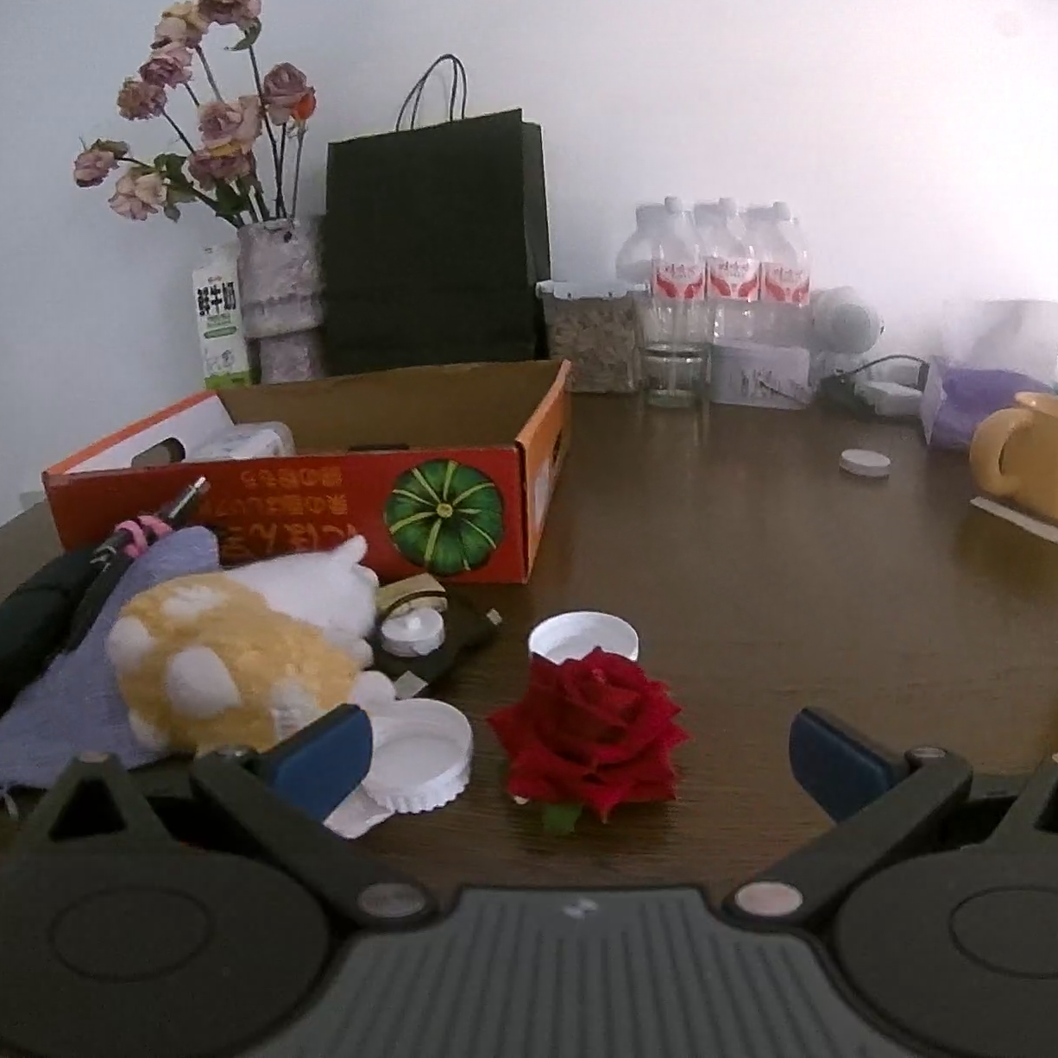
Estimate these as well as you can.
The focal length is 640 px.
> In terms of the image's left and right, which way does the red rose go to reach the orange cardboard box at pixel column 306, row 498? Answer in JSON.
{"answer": "left"}
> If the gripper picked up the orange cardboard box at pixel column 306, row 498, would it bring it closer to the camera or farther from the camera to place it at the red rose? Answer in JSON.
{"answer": "closer"}
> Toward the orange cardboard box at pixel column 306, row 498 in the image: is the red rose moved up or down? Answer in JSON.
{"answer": "up"}
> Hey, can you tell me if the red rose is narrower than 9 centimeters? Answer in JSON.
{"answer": true}
